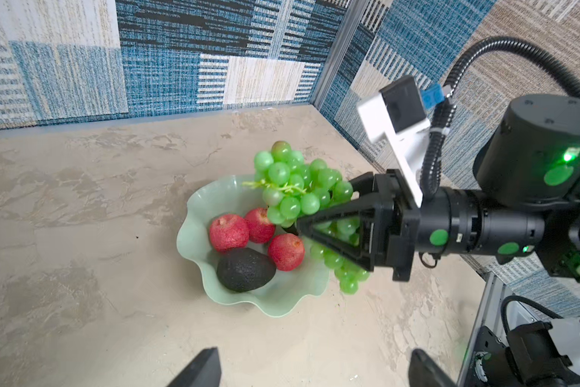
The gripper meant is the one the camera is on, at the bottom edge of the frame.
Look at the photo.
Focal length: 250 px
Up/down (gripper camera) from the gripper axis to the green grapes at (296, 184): up
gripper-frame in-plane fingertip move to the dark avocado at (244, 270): left by 8.5 centimeters and down by 11.4 centimeters
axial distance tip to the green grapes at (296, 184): 15.6 centimeters
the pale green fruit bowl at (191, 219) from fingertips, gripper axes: left by 15.8 centimeters, down by 6.5 centimeters and forward by 24.3 centimeters
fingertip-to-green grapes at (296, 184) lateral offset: left by 1.2 centimeters
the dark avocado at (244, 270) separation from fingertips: 24.7 centimeters
